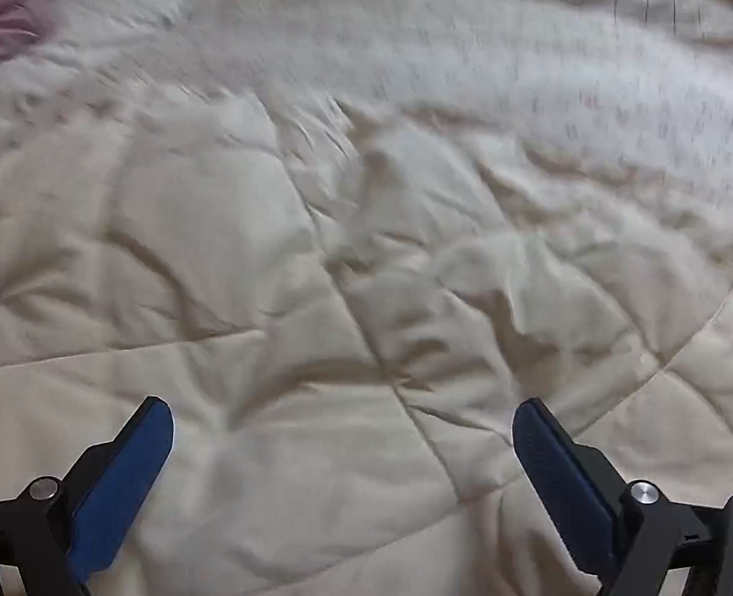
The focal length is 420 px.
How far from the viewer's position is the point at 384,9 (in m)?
0.447

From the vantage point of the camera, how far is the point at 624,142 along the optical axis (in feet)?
0.944

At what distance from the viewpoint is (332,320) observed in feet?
0.599

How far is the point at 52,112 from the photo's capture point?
304 millimetres

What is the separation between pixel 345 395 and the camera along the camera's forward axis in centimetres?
16.6

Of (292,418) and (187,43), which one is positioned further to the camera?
(187,43)

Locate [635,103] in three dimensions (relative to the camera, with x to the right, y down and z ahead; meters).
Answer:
(0.267, -0.186, 0.320)

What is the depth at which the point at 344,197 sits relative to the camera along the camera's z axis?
0.718 ft

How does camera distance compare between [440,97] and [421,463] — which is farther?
[440,97]

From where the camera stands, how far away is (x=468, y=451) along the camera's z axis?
15.4cm

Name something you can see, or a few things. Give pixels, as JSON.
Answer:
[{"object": "large cream quilted comforter", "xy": [341, 263]}]

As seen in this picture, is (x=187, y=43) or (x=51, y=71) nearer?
(x=51, y=71)

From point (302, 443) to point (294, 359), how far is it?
0.121ft

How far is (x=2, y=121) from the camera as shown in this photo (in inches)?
10.43

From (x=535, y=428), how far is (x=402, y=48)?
0.415 meters

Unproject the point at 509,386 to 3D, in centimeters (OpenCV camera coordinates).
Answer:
(6.0, 3.7, 16.8)

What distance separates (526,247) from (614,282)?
0.055 meters

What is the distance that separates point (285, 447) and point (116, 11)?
55.8 centimetres
